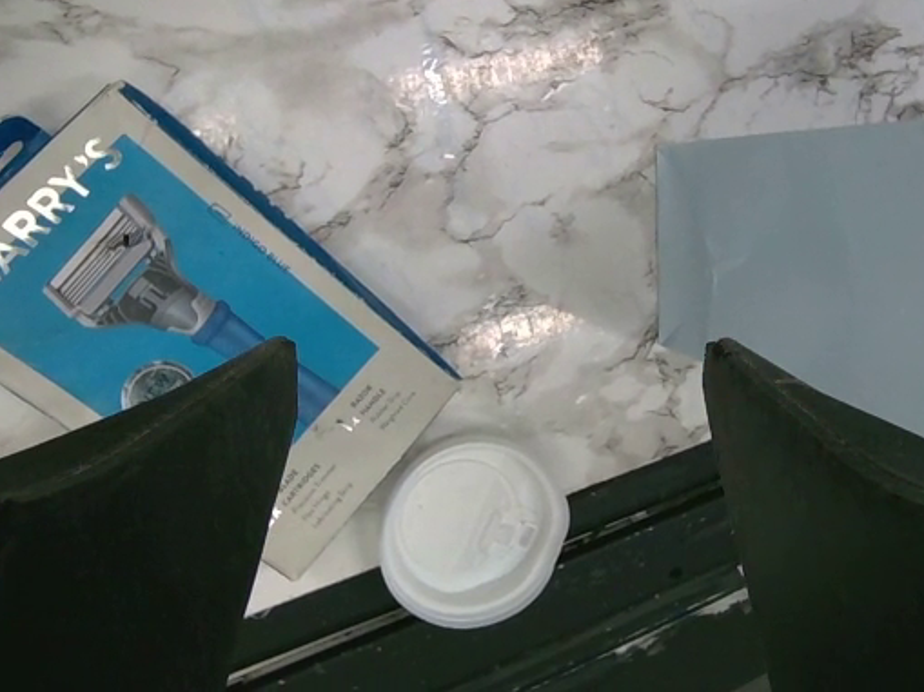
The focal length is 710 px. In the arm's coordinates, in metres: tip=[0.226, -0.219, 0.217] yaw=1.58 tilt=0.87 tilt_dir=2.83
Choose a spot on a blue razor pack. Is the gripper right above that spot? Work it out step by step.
Blue razor pack: pixel (117, 264)
Where the gripper would land: (368, 281)
Error right in the image ~ -0.101 m
Error up in the image ~ 0.012 m
Image right, in the arm's axes = (cos(yaw), sin(yaw)) = (cos(1.58), sin(1.58)) = (-0.009, 1.000)
Image up, in the arm's axes = (-sin(yaw), cos(yaw)) = (-1.000, -0.009)
Move = error right * image right + error up * image up = -0.101 * (-0.009, 1.000) + 0.012 * (-1.000, -0.009) = (-0.011, -0.101) m
Target = tip + move = (0.226, -0.219) + (-0.011, -0.101) = (0.215, -0.320) m
Distance to move = sqrt((-0.011)**2 + (-0.101)**2) = 0.102 m
Lined up (within 0.02 m)? 0.102 >= 0.02, so no
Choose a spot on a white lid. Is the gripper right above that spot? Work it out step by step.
White lid: pixel (476, 518)
Where the gripper would land: (368, 281)
Error right in the image ~ 0.049 m
Error up in the image ~ -0.118 m
Image right, in the arm's axes = (cos(yaw), sin(yaw)) = (cos(1.58), sin(1.58)) = (-0.009, 1.000)
Image up, in the arm's axes = (-sin(yaw), cos(yaw)) = (-1.000, -0.009)
Move = error right * image right + error up * image up = 0.049 * (-0.009, 1.000) + (-0.118) * (-1.000, -0.009) = (0.118, 0.050) m
Target = tip + move = (0.226, -0.219) + (0.118, 0.050) = (0.344, -0.169) m
Distance to move = sqrt(0.118**2 + 0.050**2) = 0.128 m
Lined up (within 0.02 m)? 0.128 >= 0.02, so no
